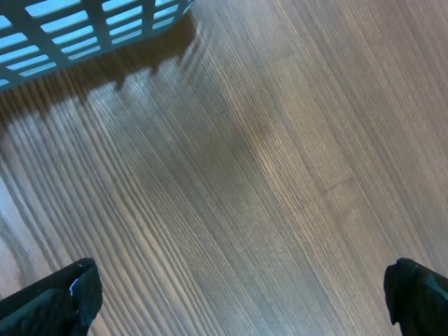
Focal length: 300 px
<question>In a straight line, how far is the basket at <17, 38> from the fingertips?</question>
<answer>about 18.9 centimeters</answer>
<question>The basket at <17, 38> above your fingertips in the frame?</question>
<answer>yes</answer>
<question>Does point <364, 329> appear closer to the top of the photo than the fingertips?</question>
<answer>no</answer>
